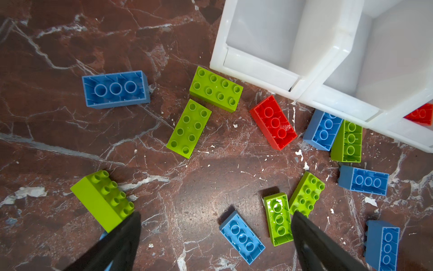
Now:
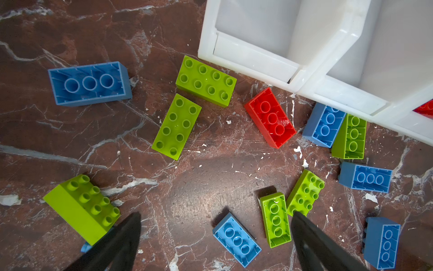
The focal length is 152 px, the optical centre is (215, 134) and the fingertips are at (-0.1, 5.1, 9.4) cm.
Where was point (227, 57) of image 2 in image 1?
[235, 68]
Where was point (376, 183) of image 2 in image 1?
[374, 186]
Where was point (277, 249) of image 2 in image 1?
[280, 249]
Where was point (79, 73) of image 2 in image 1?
[106, 80]
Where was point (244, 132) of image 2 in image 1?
[249, 135]
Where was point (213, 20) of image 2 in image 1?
[224, 36]
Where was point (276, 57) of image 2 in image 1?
[278, 68]
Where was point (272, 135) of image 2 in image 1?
[275, 138]
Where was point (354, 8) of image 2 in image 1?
[344, 29]
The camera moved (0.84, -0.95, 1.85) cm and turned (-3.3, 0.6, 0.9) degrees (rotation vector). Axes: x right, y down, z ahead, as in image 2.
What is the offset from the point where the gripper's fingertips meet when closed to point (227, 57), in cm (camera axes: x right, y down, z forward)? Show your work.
Match in image 1: (235, 68)
Lens distortion: small
Without the rotation = (235, 68) rotated by (3.3, -0.6, -0.9) degrees = (233, 57)
Shift in x = 233 - 227 = 6 px, too small to triangulate
Depth: about 15.7 cm
Right of the camera: about 1.2 cm
Down from the camera: about -7.4 cm
From the fingertips = (right, down, depth) - fingertips = (1.2, -7.4, 15.7) - (-0.1, 5.1, 9.4) = (1.3, -12.5, 6.3) cm
Between the fingers? no
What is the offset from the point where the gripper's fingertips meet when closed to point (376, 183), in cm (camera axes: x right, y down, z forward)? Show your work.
Match in image 1: (374, 186)
Lens distortion: small
Without the rotation = (374, 186) rotated by (3.3, -0.6, -0.9) degrees = (369, 174)
Shift in y = 174 - 183 = -9 px, too small to triangulate
Depth: about 21.6 cm
Right of the camera: about 22.9 cm
Down from the camera: about 6.5 cm
From the fingertips = (right, down, depth) - fingertips = (22.9, 6.5, 21.6) - (-0.1, 5.1, 9.4) = (23.0, 1.4, 12.2) cm
Between the fingers? no
